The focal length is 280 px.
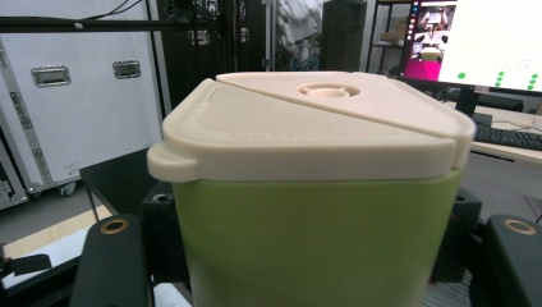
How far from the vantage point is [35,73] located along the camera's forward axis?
1.43 metres

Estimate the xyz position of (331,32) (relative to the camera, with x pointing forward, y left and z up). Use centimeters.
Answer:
(215.9, -47.4, 93.7)

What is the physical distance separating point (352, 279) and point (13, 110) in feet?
6.32

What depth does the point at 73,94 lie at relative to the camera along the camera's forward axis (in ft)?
5.14

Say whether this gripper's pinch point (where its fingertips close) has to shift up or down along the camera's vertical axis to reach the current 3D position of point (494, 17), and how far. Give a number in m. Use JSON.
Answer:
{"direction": "up", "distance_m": 0.513}

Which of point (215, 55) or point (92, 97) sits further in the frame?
point (215, 55)

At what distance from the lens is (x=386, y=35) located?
8.882 ft

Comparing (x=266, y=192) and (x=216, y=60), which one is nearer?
(x=266, y=192)

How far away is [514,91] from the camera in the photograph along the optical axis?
1.07m

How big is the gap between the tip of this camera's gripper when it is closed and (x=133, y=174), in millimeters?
269

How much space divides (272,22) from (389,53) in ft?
4.28

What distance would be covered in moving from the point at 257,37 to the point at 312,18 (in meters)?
0.59

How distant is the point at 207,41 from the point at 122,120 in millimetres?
798

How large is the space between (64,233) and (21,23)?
0.70 m

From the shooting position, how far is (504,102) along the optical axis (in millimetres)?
2106

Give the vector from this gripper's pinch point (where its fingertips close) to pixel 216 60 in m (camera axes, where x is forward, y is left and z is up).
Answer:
(1.951, 0.411, 0.691)

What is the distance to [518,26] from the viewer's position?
1.00m

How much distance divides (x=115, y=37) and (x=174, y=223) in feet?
6.34

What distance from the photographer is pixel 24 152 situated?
4.959 feet

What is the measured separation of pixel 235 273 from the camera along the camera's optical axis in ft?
0.21

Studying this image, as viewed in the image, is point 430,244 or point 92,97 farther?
point 92,97

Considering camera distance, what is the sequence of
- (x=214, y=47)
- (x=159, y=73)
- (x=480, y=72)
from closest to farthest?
(x=480, y=72)
(x=159, y=73)
(x=214, y=47)

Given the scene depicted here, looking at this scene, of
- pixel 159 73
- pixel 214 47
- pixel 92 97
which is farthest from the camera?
pixel 214 47

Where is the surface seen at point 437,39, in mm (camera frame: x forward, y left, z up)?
(1164, -705, 481)

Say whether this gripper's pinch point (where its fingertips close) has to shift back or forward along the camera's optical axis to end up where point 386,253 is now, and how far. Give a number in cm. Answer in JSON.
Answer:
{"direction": "back", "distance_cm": 5.1}

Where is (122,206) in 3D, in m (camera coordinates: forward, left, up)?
(0.272, 0.146, -0.053)

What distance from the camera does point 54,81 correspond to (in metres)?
1.49
